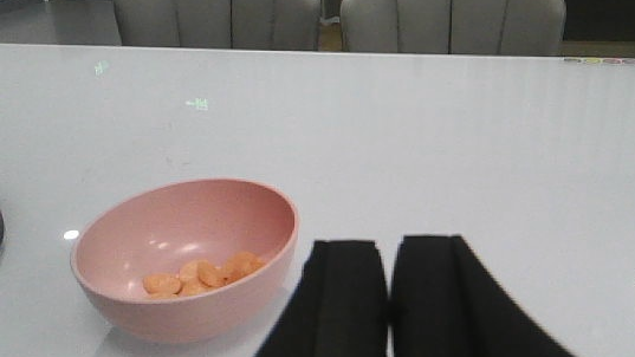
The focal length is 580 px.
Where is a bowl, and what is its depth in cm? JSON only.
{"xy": [172, 225], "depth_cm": 40.8}
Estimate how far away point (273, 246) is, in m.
0.406
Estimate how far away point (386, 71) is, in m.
0.851
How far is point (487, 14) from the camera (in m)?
1.295
